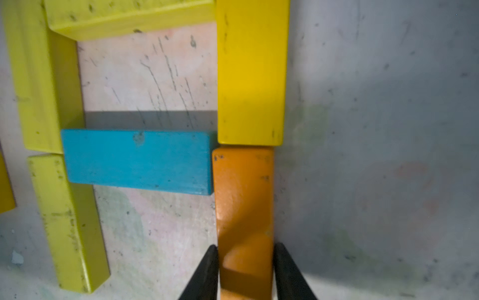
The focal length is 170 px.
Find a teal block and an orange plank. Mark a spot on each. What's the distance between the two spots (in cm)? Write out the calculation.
Teal block: pixel (157, 160), depth ~ 8.8 cm
Orange plank: pixel (243, 166), depth ~ 7.8 cm
Offset across the image ~ 4.5 cm
Depth offset = 8.8 - 7.8 = 1.0 cm
Distance = sqrt(offset across the image**2 + depth offset**2) = sqrt(4.5**2 + 1.0**2) = 4.6 cm
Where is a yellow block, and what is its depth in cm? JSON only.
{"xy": [67, 205], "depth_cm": 10.8}
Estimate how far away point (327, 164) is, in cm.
8.5
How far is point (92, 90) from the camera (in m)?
0.106
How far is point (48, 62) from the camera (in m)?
0.090
